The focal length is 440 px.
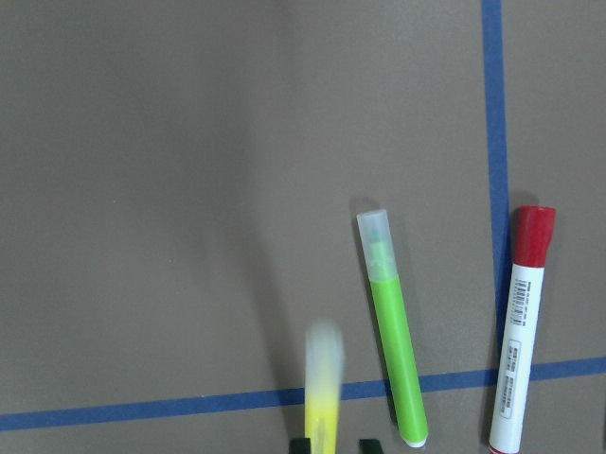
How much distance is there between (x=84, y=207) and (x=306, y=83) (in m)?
0.13

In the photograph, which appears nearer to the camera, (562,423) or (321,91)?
(321,91)

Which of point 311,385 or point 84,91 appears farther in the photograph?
point 311,385

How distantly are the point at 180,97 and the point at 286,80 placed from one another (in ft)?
0.18

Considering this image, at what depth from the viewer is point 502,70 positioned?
224 mm

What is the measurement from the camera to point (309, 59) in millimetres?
221

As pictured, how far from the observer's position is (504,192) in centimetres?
23.4

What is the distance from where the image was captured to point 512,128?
0.23 m

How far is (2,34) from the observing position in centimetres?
21.6

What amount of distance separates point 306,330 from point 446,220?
0.318 feet

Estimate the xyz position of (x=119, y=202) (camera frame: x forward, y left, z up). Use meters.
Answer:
(0.230, 0.096, 0.014)

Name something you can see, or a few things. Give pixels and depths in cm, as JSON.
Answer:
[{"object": "yellow pen", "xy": [322, 388], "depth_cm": 25.0}]

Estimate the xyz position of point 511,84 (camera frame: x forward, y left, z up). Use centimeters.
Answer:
(22.5, -10.7, 7.4)

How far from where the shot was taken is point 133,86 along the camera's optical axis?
221 mm

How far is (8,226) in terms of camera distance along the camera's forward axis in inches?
9.10

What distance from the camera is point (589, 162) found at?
23.2cm

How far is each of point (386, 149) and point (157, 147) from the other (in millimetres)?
119
